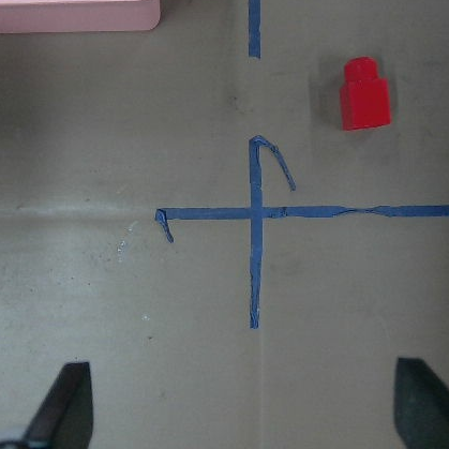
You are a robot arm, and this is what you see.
To get the tool pointing straight at the red block seen at (364, 94), which way do I go and by how much? Reply in plain English. Move 4.6 inches to the right and 4.3 inches up to align with the red block seen at (364, 94).
What's the approach-axis offset to the red block seen at (364, 94) from the fingertips? Reply in plain English. About 10.0 inches.
